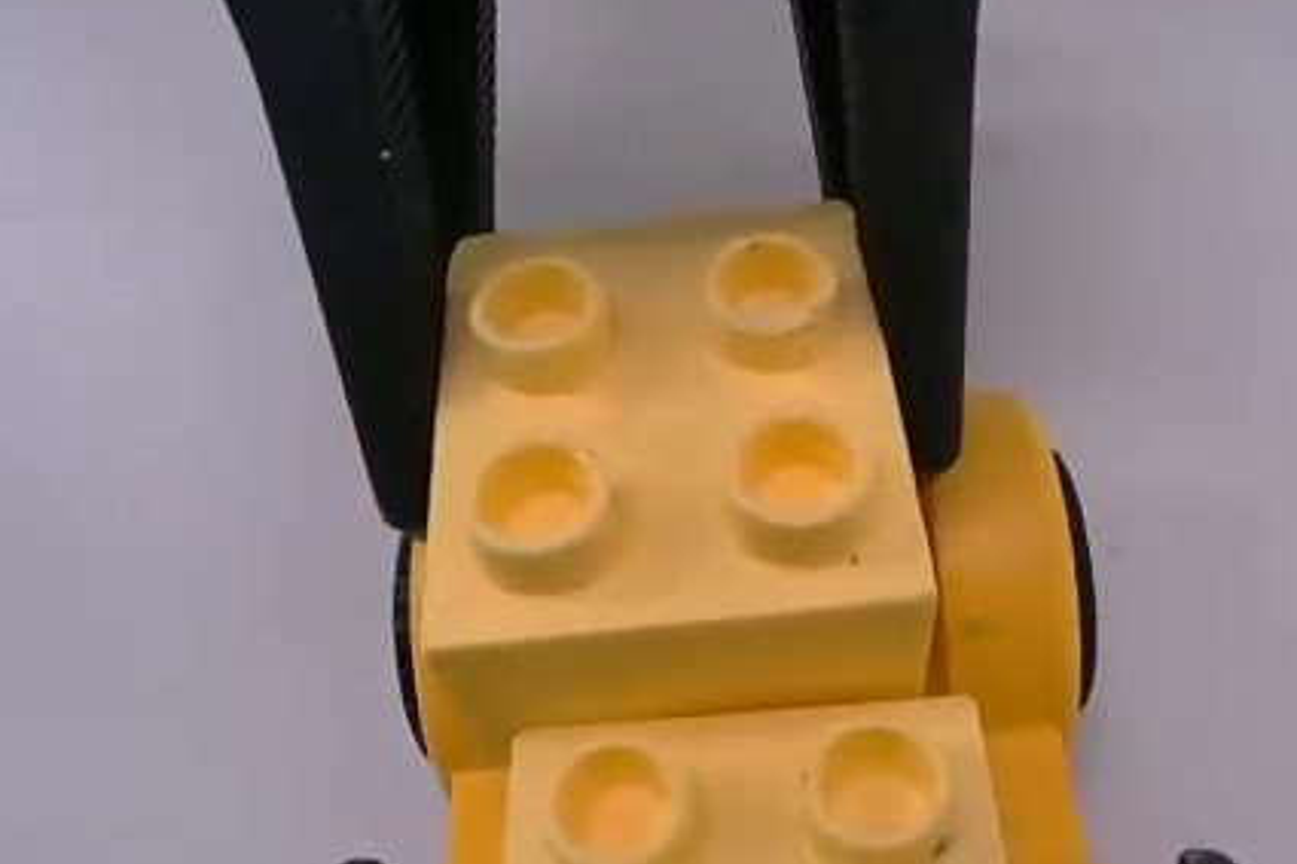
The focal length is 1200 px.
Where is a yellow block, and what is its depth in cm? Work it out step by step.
Location: (996, 517)
Opposite edges: (992, 391), (1011, 723)
Size in pixels = sqrt((1011 - 992)^2 + (723 - 391)^2) = 333 px
Real size: about 3.0 cm
Depth = focal length * real size / size in pixels = 1200 * 3.0 / 333 = 10.8 cm
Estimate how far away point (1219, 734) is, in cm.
12.0
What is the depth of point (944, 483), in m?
0.100
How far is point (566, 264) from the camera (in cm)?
8.8
